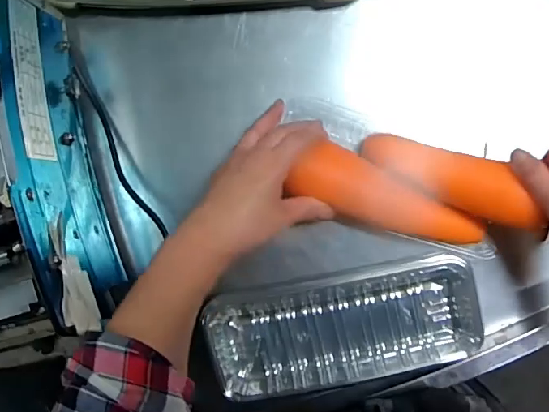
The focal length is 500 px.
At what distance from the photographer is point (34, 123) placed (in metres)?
0.369

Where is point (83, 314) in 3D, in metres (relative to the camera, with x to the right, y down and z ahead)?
(-0.150, 0.084, 0.358)

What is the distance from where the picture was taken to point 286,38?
47.2 cm

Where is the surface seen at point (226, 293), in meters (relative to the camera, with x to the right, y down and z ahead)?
(-0.047, 0.081, 0.465)

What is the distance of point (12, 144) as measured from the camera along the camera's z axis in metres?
0.327

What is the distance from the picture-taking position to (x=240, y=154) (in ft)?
1.313

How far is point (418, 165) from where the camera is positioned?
41.2 cm

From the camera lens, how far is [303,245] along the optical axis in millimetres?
473

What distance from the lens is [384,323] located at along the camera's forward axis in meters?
0.433

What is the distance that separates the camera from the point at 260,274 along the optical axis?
474mm

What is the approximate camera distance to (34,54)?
0.379 m
